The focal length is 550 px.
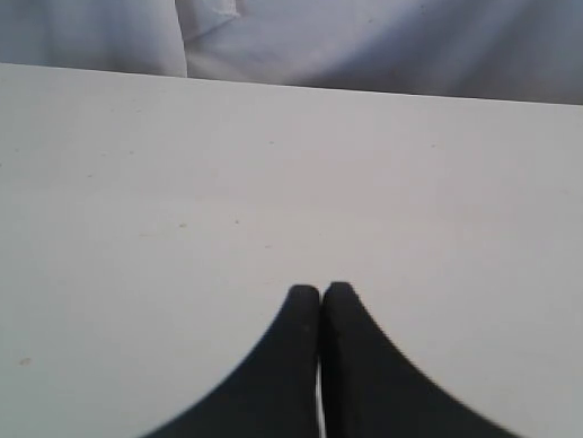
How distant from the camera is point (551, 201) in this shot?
479mm

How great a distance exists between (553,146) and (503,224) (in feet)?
0.55

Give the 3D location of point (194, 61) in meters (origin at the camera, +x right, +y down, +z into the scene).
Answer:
(-0.160, -0.260, 0.917)

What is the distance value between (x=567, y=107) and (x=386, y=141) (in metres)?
0.25

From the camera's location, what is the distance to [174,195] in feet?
1.57

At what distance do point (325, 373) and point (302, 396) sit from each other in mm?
30

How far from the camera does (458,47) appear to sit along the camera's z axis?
0.83 meters

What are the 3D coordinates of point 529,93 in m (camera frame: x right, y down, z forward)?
(0.375, -0.198, 0.857)

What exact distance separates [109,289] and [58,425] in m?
0.10

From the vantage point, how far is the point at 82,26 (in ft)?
2.77

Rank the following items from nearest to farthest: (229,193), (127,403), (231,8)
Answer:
1. (127,403)
2. (229,193)
3. (231,8)

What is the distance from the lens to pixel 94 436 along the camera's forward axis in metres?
0.30

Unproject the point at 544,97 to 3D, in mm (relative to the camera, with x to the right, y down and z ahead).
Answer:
(398, -191, 858)

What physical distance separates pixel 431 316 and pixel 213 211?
0.641ft

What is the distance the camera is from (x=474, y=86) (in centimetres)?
86.0

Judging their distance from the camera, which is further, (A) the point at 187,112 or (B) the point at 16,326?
(A) the point at 187,112

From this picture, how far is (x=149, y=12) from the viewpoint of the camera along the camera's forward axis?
31.80 inches

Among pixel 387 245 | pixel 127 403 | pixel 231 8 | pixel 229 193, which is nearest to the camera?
pixel 127 403

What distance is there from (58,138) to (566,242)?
0.47m

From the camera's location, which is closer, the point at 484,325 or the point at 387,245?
the point at 484,325

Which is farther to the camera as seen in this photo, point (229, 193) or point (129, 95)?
point (129, 95)

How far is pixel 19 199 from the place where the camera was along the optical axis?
1.547 ft

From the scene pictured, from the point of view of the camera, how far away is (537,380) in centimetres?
32.6
